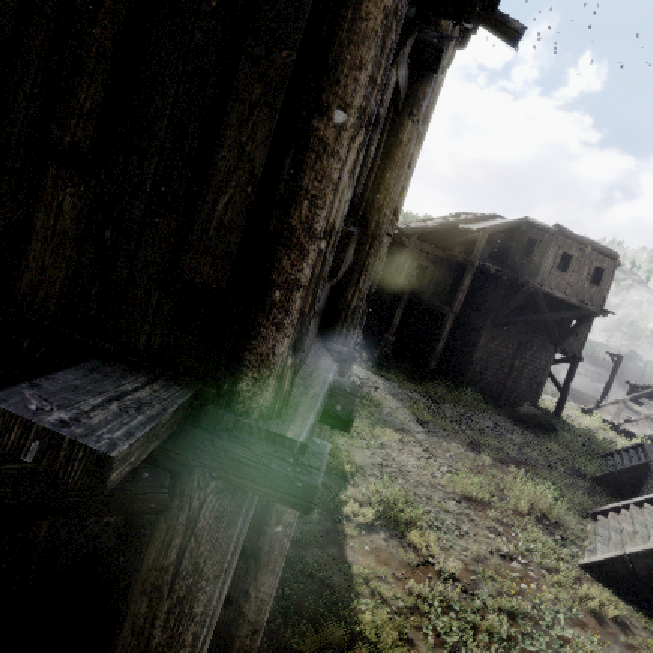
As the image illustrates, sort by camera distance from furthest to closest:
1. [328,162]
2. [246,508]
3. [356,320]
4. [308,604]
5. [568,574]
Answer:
[568,574] > [308,604] > [356,320] > [246,508] > [328,162]

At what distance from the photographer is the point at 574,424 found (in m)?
26.9

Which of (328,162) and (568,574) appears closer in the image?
(328,162)

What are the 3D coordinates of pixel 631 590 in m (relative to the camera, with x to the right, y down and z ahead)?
(6.65, 5.74, 10.06)

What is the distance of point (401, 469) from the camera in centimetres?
1267

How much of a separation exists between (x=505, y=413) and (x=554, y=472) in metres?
6.94

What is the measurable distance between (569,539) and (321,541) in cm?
716

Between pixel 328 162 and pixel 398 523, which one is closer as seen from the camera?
pixel 328 162

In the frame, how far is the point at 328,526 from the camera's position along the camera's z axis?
355 inches

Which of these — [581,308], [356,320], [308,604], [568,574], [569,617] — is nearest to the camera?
[356,320]

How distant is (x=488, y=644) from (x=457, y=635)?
1.72ft

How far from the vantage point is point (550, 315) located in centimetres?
2401

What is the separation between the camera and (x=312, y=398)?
269 cm

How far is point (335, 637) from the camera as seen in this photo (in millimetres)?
6435

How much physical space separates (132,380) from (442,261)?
25.1m

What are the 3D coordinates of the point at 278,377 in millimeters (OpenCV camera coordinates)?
(-205, 226, 2195)

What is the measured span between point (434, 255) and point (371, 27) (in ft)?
84.8

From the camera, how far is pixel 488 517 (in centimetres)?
1154

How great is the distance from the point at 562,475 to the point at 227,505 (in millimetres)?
17650

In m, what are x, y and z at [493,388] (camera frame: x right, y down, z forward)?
(9.12, 3.33, 25.45)

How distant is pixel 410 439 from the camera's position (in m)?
14.7

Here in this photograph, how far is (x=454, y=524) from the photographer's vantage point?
10.6m
